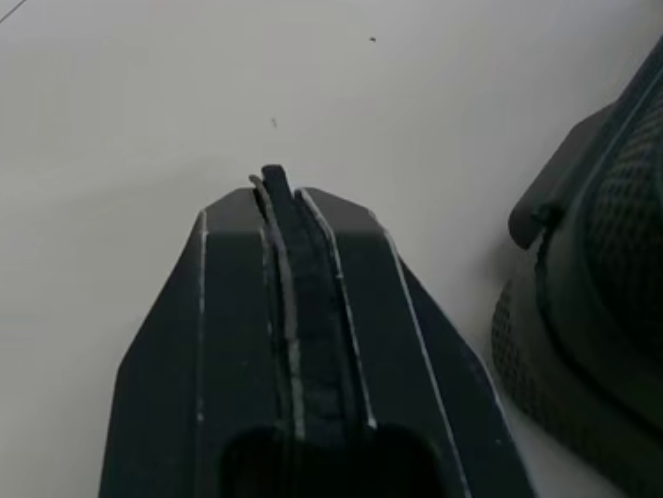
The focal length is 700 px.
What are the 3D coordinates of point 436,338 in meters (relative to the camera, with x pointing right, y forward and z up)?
(0.009, 0.065, -0.008)

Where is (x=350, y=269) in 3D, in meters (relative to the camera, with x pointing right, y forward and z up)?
(0.002, 0.068, -0.002)

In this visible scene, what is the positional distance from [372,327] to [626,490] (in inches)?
1.98

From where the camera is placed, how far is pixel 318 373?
62 mm

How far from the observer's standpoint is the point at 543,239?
9.3cm

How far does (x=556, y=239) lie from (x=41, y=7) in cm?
11.9

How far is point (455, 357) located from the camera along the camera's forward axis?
0.064m

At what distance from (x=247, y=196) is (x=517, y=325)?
0.038 m

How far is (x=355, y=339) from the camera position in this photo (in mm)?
63

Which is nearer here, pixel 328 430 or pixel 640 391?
pixel 328 430

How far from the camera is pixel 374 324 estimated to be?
0.209ft

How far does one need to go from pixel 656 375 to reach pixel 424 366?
3.1cm

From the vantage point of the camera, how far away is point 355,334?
63 millimetres

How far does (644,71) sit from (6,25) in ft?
0.408

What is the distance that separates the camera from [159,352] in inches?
2.36

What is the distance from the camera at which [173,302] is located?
63 mm

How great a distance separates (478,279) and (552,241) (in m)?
0.016

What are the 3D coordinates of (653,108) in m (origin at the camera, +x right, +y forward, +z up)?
(0.040, 0.090, 0.018)

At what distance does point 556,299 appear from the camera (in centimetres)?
8.6
